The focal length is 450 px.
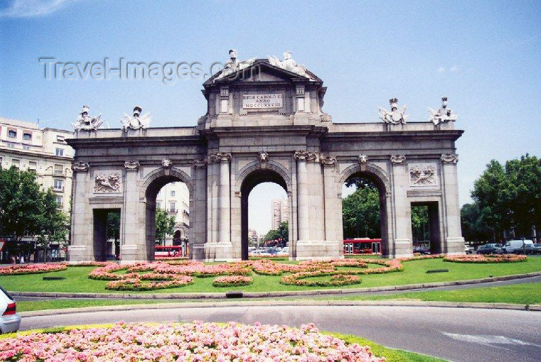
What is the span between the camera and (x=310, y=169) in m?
40.0

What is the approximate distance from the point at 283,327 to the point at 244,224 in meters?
33.1

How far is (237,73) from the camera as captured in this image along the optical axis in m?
40.8

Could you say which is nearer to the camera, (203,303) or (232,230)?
(203,303)

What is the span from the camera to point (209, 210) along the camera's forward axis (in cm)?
3972

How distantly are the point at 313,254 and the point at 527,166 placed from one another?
138 ft

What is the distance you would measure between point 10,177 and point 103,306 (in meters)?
52.0

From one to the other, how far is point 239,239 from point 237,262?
4.23 m

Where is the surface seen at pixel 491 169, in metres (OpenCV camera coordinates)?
(33.79, -1.76, 69.19)

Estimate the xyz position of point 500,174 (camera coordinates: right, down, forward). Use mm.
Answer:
(33676, -992, 66312)

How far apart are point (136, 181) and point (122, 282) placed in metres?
17.8

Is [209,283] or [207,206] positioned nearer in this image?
[209,283]

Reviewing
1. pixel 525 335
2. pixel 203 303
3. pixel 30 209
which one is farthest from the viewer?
pixel 30 209

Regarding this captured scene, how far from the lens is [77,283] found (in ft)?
91.4

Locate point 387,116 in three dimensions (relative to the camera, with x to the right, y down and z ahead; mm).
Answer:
(11095, -6075, 42750)

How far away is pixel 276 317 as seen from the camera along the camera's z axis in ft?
52.0

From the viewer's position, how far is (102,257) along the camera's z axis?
146 ft

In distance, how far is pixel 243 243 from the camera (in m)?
43.2

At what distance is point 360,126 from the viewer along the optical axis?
4266 cm

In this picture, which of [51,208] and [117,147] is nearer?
[117,147]

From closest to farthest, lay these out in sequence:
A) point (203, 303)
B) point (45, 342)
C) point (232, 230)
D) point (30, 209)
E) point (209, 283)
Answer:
point (45, 342) < point (203, 303) < point (209, 283) < point (232, 230) < point (30, 209)

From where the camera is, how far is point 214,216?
3938 centimetres

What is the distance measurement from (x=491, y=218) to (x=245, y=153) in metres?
44.3
